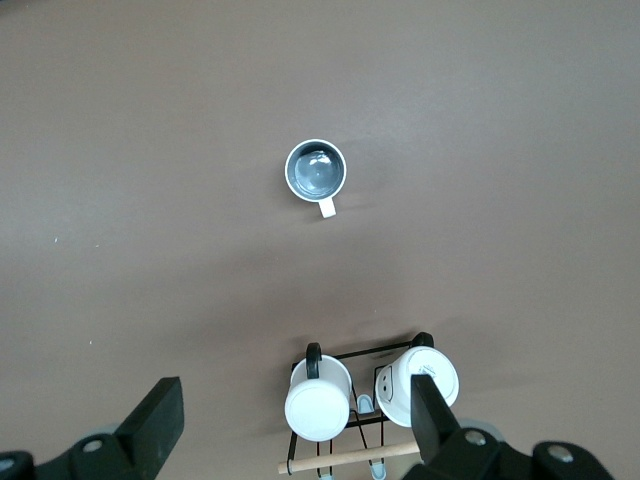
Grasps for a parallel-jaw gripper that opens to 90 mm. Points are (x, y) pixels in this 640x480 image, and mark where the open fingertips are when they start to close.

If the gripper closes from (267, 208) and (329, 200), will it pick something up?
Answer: No

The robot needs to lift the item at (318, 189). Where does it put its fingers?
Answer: [[283, 168], [345, 153]]

